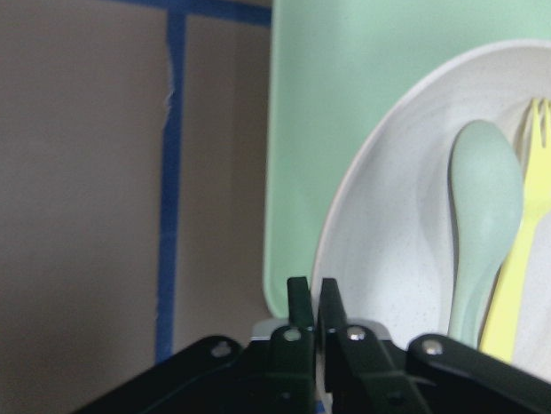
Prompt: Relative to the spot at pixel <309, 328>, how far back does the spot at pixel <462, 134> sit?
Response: 2.2 inches.

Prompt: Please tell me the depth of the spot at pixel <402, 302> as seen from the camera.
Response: 7.4 inches.

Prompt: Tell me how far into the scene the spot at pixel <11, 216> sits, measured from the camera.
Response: 8.2 inches.

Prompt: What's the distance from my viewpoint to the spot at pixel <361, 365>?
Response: 3.8 inches.

